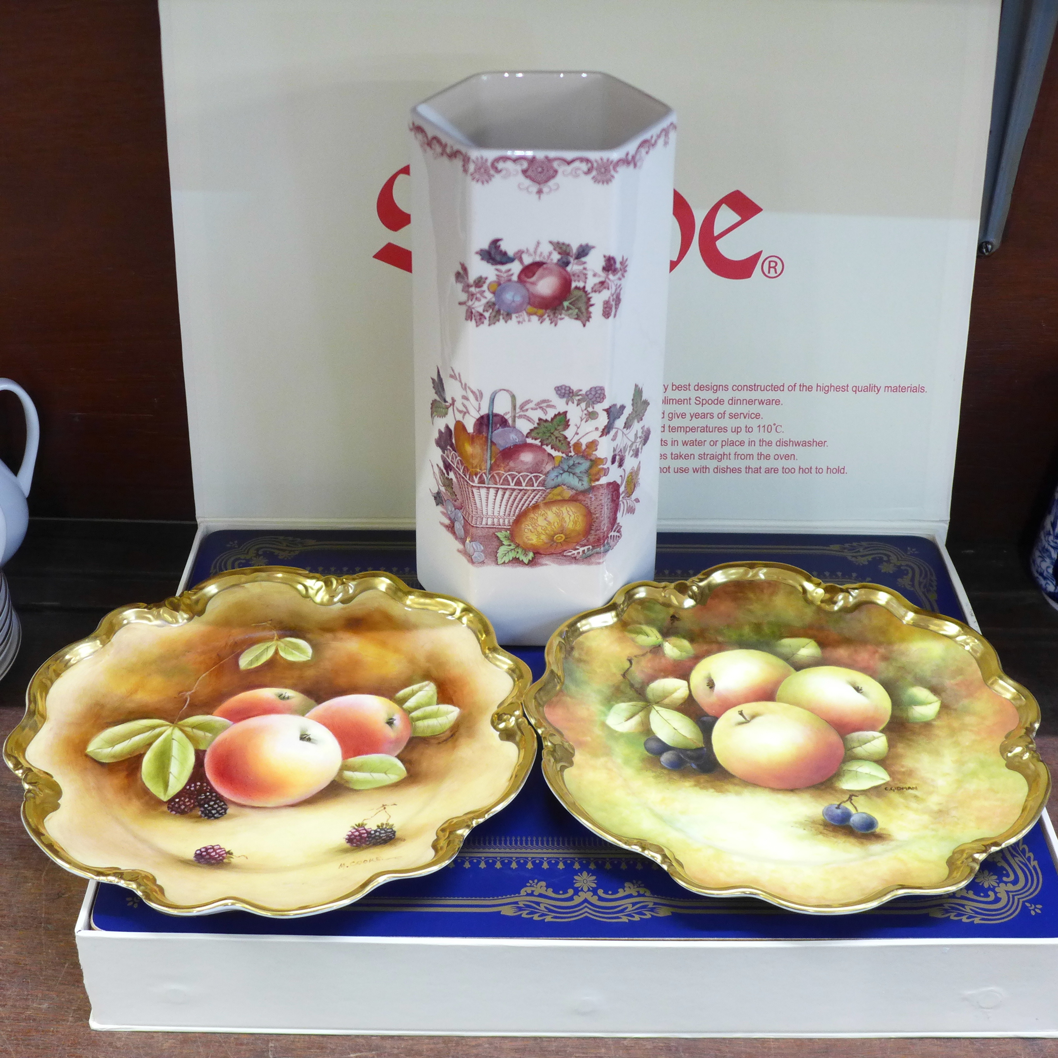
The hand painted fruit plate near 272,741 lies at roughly 788 mm from the camera.
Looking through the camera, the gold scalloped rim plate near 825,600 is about 852 mm away.
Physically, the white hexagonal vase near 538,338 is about 250 mm in length.
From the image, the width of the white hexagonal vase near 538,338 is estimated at 108 mm.
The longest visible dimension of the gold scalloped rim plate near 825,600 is 235 mm.
